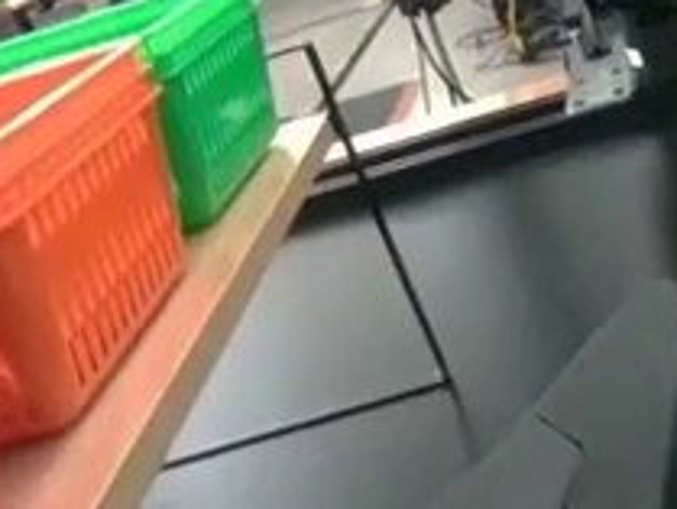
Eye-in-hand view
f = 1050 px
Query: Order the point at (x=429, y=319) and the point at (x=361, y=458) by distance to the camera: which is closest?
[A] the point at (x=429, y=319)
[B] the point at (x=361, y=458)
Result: B
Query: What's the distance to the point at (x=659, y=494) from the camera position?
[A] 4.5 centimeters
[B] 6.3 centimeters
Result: B
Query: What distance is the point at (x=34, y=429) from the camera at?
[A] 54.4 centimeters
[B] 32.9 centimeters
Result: B
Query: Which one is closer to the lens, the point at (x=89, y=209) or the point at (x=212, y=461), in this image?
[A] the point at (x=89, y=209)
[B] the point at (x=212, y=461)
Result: A
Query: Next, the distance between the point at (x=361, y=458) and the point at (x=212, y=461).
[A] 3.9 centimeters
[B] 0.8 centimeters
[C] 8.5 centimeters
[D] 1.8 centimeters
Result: C
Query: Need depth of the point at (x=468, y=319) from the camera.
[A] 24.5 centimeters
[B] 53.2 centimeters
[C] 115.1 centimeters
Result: B
